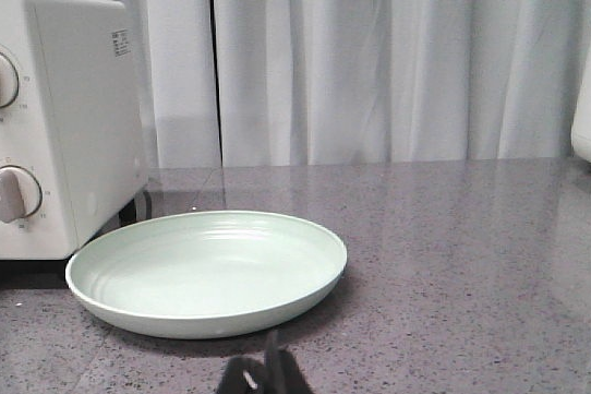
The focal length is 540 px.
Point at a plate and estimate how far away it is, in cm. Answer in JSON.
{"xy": [207, 267], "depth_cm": 41.9}
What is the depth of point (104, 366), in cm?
30.6
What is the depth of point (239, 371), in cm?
10.4
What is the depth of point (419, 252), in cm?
44.2
